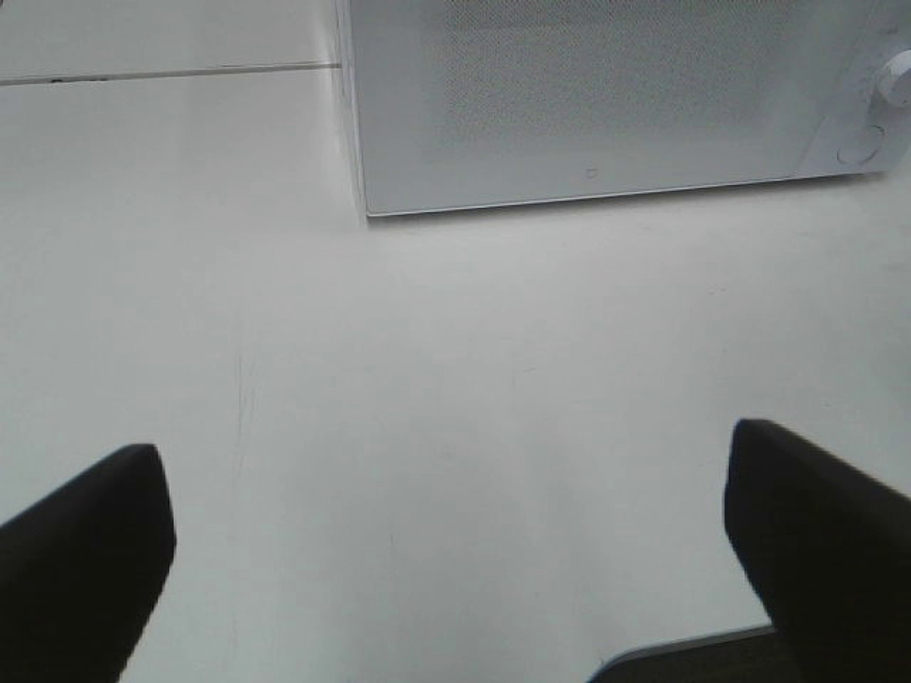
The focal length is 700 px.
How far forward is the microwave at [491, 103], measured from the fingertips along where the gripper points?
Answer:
About 40.2 cm, forward only.
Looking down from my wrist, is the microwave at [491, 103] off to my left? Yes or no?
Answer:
no
